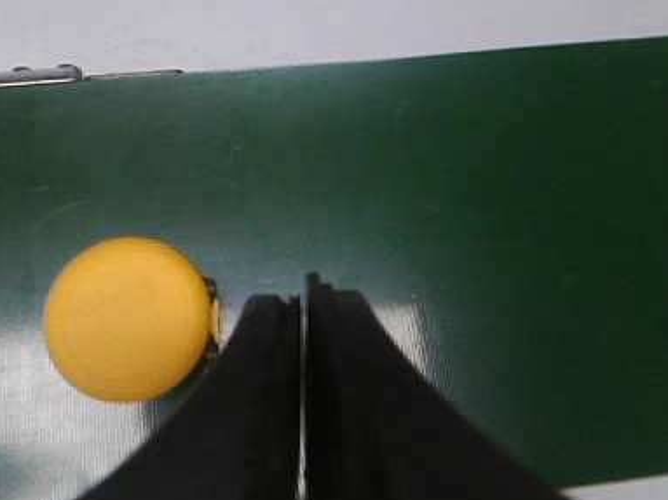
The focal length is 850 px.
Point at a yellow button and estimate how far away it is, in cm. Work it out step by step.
Position in the image: (128, 309)
Edge pixels: (44, 318), (211, 318)
Apparent size = 211 - 44 = 167 px
Real size ≈ 4.3 cm
Depth = focal length × real size / apparent size = 850 × 4.3 / 167 = 21.9 cm
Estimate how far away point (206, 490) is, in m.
0.07
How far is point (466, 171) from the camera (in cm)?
28.7
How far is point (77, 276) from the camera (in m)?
0.22
